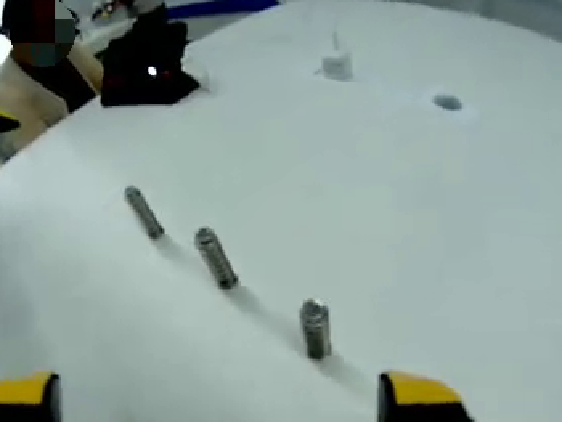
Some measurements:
What's the camera's distance to the coiled spring at (313, 328)?
17.0 centimetres
What is the direct line distance between the coiled spring at (313, 328) and the spot at (183, 288)?
12.7 centimetres
what is distance of the spot at (294, 52) to the camera
59.0 centimetres
How far from the camera would you say the spot at (399, 12) is?
73.6 centimetres
The spot at (209, 31) or the spot at (434, 145), which one's closer?
The spot at (434, 145)
